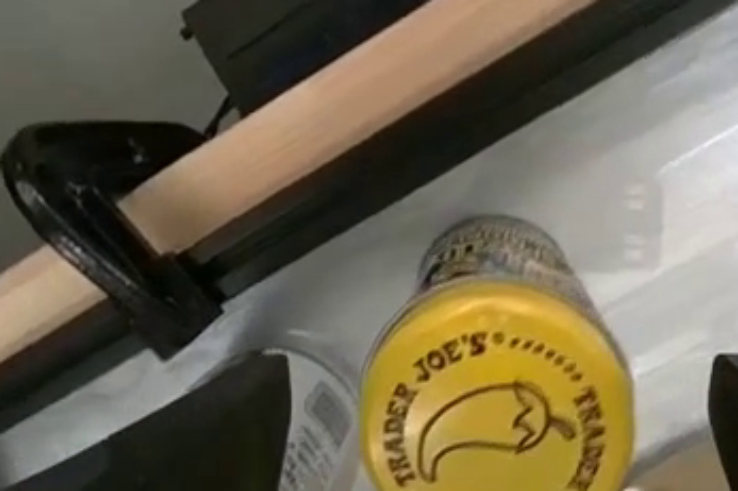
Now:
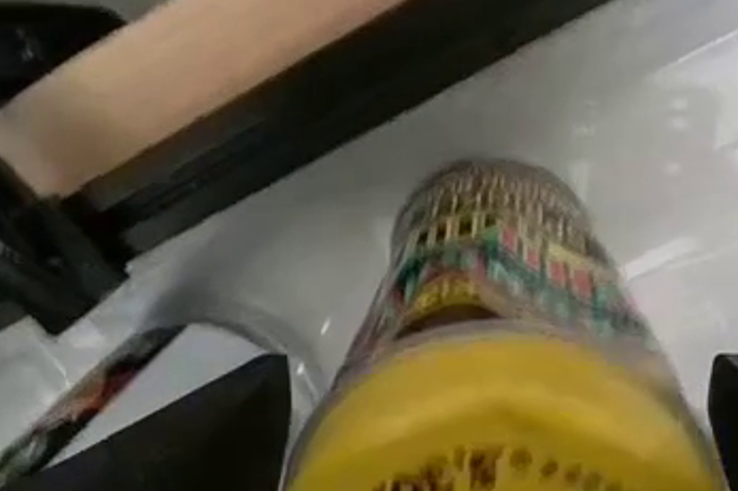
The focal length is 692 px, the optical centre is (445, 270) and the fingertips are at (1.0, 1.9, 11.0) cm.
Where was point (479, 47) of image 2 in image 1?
[477, 134]
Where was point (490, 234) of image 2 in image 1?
[484, 250]
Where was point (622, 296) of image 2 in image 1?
[577, 292]
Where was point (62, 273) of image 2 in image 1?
[175, 307]
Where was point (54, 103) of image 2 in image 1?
[168, 187]
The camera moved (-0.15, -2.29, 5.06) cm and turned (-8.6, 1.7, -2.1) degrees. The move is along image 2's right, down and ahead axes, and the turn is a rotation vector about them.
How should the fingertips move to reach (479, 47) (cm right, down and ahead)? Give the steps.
Same point in image 1: (477, 134)
Lens distortion: small
Without the rotation = (477, 134) rotated by (8.6, -1.7, 2.1) degrees = (464, 23)
Parallax in y = 23 - 47 = -24 px
Pixels from centre = 23 - 270 = -247 px
Depth = (focal length × move down - pixels from centre × move ahead) / parallax = (692 × (-2.29) - (-247) × 5.06) / (-24) = (-1584.68 - (-1249.82)) / (-24) = -334.86 / (-24) = 14.0 cm
Right of the camera = (x - centre x) × depth / focal length = (479 - 445) × 14.0 / 692 = 0.7 cm
Down from the camera = (y - centre y) × depth / focal length = (47 - 270) × 14.0 / 692 = -4.5 cm
Offset = (right, down, depth) - fingertips = (0.7, -4.5, 14.0) - (1.0, 1.9, 11.0) = (-0.3, -6.4, 3.0) cm
Between the fingers? no
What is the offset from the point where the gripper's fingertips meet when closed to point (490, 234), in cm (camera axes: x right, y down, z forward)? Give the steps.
Same point in image 1: (484, 250)
Lens distortion: small
Without the rotation = (484, 250) rotated by (8.6, -1.7, 2.1) degrees = (466, 146)
Parallax in y = 146 - 234 = -88 px
Pixels from centre = 146 - 270 = -124 px
Depth = (focal length × move down - pixels from centre × move ahead) / parallax = (692 × (-2.29) - (-124) × 5.06) / (-88) = (-1584.68 - (-627.44)) / (-88) = -957.24 / (-88) = 10.9 cm
Right of the camera = (x - centre x) × depth / focal length = (490 - 445) × 10.9 / 692 = 0.7 cm
Down from the camera = (y - centre y) × depth / focal length = (234 - 270) × 10.9 / 692 = -0.6 cm
Offset = (right, down, depth) - fingertips = (0.7, -0.6, 10.9) - (1.0, 1.9, 11.0) = (-0.3, -2.5, -0.1) cm
Between the fingers? no
